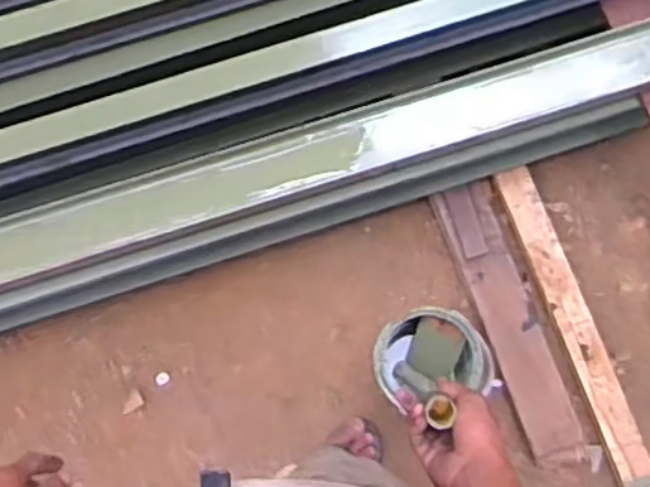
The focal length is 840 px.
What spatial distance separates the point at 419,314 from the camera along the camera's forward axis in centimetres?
136.2

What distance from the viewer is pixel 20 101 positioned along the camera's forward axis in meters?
1.652

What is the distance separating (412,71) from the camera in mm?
1493

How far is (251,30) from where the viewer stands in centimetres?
160.4

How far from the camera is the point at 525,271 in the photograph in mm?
1517

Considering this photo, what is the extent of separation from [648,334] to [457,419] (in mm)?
832

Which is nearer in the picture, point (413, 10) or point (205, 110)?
point (413, 10)

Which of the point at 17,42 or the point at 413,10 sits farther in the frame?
the point at 17,42

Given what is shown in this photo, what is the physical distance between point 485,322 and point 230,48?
70.6 centimetres

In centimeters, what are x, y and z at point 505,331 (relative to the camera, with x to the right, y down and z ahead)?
(32.4, 15.5, 150.1)

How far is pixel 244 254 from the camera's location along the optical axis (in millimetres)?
1537

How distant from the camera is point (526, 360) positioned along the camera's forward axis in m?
1.493

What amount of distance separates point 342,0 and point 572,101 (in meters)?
0.471

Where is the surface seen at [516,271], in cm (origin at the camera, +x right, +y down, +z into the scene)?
(34.9, 5.0, 151.3)

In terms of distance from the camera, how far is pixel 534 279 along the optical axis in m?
1.509

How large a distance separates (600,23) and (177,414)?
3.279 feet

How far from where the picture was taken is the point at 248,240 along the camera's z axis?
1.502 metres

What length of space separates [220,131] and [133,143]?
173mm

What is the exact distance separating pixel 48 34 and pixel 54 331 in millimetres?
566

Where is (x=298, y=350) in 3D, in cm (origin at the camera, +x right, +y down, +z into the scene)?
(-4.6, 18.9, 153.2)
